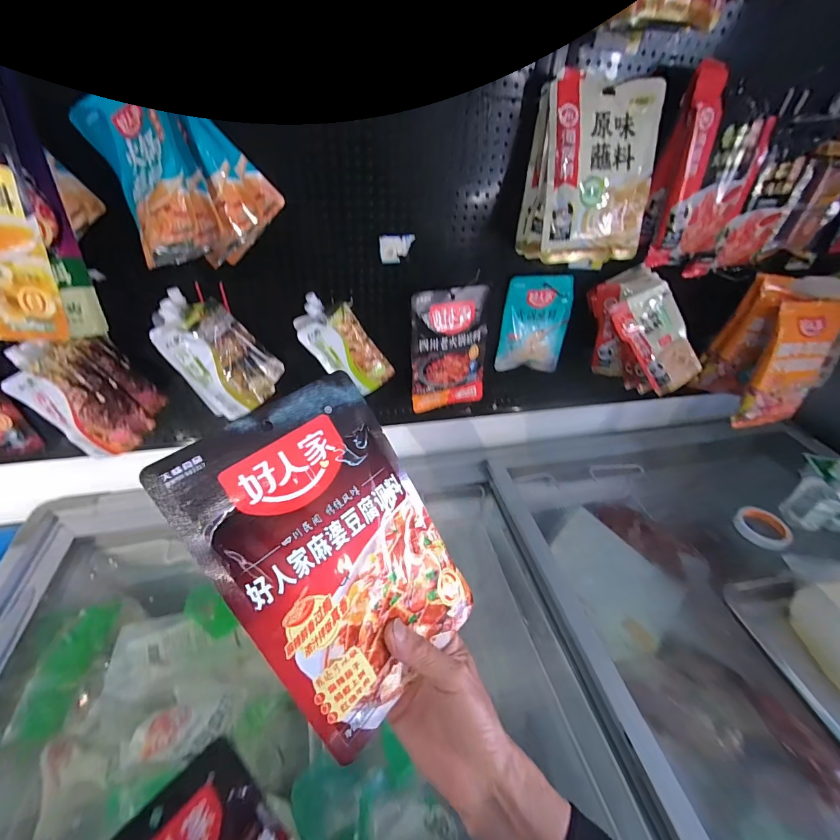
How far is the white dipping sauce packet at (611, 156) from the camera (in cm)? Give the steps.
Edge pixels: (608, 80), (593, 268)
Real span ≈ 25.4 cm
Apparent span = √((608 - 593)² + (268 - 80)²) = 189 px
Focal length ≈ 380 px
Depth = focal length · real span / apparent span = 380 · 25.4 / 189 = 51.1 cm
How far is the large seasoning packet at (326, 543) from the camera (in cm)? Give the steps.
Edge pixels: (148, 465), (353, 758)
Real span ≈ 27.1 cm
Apparent span = √((353 - 148)² + (758 - 465)²) = 358 px
Depth = focal length · real span / apparent span = 380 · 27.1 / 358 = 28.8 cm
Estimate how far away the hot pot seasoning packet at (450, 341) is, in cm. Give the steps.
Edge pixels: (450, 288), (450, 405)
Real span ≈ 21.4 cm
Apparent span = 405 - 288 = 117 px
Depth = focal length · real span / apparent span = 380 · 21.4 / 117 = 69.5 cm
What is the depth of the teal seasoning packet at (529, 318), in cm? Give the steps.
Edge pixels: (546, 274), (529, 369)
Real span ≈ 18.0 cm
Apparent span = √((546 - 529)² + (369 - 274)²) = 97 px
Depth = focal length · real span / apparent span = 380 · 18.0 / 97 = 70.5 cm
